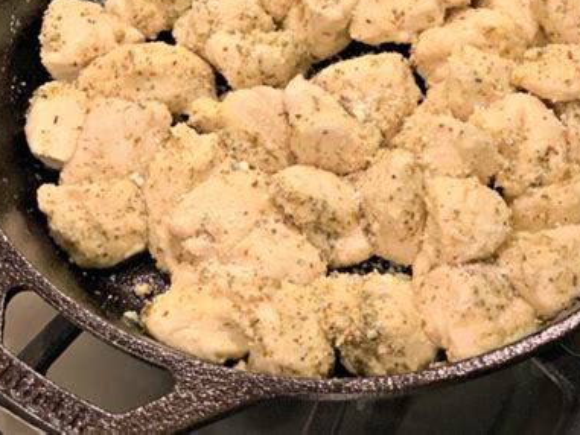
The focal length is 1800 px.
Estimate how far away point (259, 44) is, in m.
0.703
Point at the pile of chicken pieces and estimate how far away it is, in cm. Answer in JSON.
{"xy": [364, 120], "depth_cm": 68.5}
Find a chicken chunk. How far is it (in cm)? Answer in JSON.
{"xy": [565, 260], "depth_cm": 63.6}
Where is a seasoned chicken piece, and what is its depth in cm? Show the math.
Position in the image: (177, 178)
Opposite edges: (149, 250), (197, 133)
Apparent size = √((197 − 149)² + (250 − 133)²) = 126 px
Real size ≈ 4.7 cm
Distance from the camera = focal length × real size ÷ apparent size = 1800 × 4.7 ÷ 126 = 67.1 cm
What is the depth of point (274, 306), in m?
0.632
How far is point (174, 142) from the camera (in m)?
0.682
